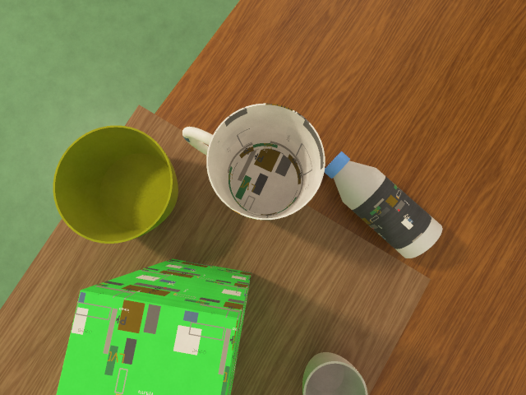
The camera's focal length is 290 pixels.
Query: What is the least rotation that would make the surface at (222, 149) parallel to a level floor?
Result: ~87 deg
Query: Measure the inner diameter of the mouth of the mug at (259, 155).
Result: ~95 mm
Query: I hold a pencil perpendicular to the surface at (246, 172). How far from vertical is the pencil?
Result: ~0 deg
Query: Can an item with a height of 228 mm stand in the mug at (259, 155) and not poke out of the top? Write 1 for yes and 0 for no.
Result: 0
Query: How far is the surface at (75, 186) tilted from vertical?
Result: ~11 deg
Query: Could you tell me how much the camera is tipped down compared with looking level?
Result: ~84 deg
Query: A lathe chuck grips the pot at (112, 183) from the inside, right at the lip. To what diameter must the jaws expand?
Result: ~114 mm
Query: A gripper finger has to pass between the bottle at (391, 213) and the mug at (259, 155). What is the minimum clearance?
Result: ~24 mm
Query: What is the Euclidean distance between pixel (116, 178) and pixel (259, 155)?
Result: ~173 mm
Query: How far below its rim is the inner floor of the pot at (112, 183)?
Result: ~58 mm
